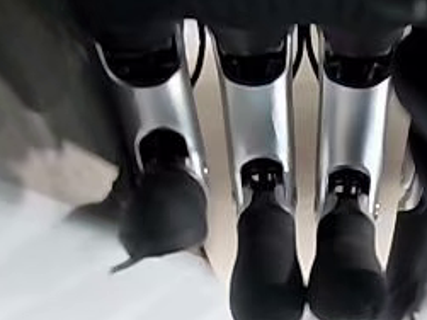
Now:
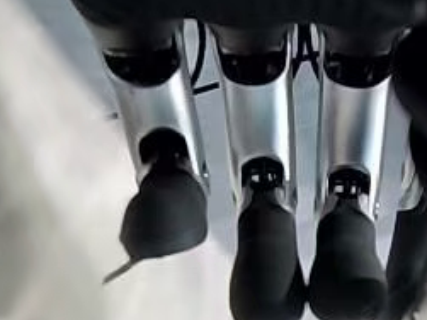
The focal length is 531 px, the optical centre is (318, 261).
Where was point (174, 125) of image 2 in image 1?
on the gripper
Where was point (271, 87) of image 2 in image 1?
on the gripper
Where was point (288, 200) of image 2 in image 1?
on the gripper
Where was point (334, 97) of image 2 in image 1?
on the gripper
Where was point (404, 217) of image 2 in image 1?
on the gripper
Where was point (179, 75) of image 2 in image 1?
on the gripper
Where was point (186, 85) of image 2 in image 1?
on the gripper
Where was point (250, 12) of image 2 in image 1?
on the gripper
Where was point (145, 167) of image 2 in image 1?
on the gripper
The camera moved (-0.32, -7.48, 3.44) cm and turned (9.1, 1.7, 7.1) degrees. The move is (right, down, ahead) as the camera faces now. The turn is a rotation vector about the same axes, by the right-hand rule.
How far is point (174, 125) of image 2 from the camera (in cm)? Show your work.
Same point in image 1: it moves with the camera, so can't triangulate
Depth ≈ 12.6 cm
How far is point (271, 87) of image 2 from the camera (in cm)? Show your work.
Same point in image 1: it moves with the camera, so can't triangulate
Depth ≈ 13.1 cm
